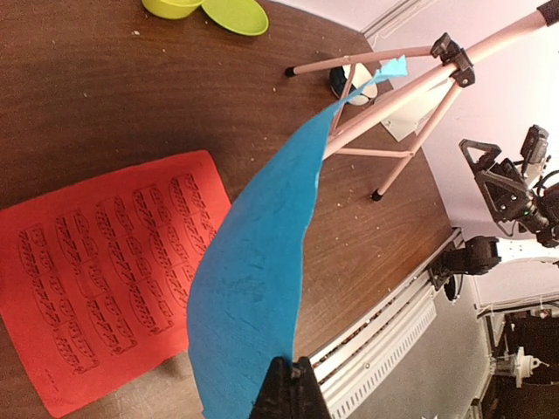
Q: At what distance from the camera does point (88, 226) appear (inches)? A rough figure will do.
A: ~10 inches
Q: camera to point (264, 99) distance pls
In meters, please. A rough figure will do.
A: ~0.46 meters
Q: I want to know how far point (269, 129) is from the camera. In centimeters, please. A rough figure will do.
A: ~45 centimeters
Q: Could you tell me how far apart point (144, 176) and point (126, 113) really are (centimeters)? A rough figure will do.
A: ~9 centimeters
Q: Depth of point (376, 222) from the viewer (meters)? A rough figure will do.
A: ~0.55 meters
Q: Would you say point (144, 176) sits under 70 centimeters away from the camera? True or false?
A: true
